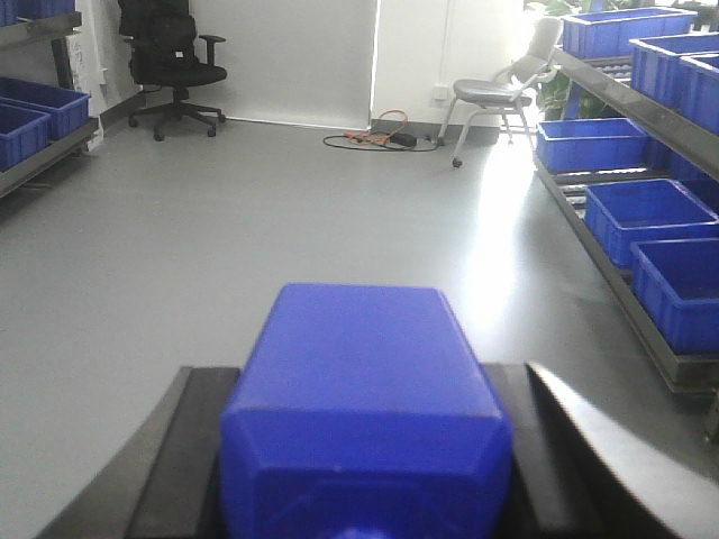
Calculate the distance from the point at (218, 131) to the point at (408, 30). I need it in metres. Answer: Approximately 1.35 metres.
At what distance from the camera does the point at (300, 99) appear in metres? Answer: The point at (300, 99) sits about 3.70 metres away.
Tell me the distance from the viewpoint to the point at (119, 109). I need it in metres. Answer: About 3.58 metres.
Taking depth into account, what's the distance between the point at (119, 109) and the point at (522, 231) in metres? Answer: Estimated: 2.65 metres.
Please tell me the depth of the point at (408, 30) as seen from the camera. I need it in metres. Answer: Maybe 3.43 metres.
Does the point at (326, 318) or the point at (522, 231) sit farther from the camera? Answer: The point at (522, 231) is the farther one.
